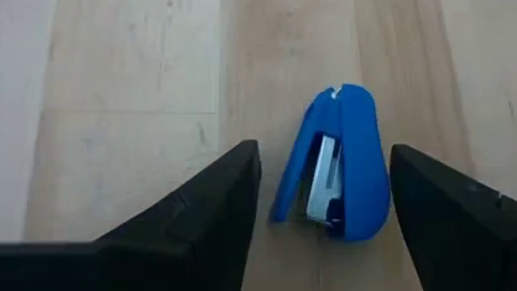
<question>What lateral correction lines the TCP up with the blue stapler at [334, 161]? Reply in plain English.</question>
<answer>The lateral move that lines the hand up with the blue stapler at [334, 161] is 0.2 cm to the right.</answer>
<question>Estimate the distance between the camera and the blue stapler at [334, 161]. Reply in plain English.</question>
<answer>The z-distance from the camera to the blue stapler at [334, 161] is 10.6 cm.</answer>
